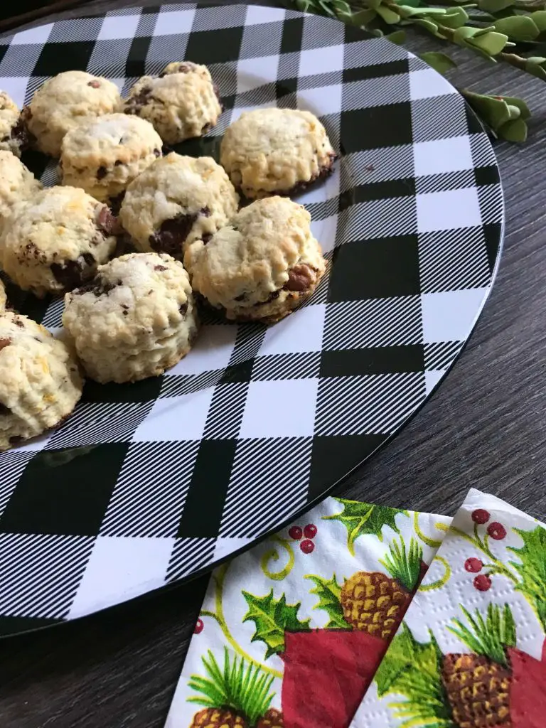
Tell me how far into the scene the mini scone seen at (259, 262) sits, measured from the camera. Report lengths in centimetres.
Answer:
36.5 cm, roughly.
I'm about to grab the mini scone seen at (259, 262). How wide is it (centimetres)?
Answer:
My estimate is 4.8 cm.
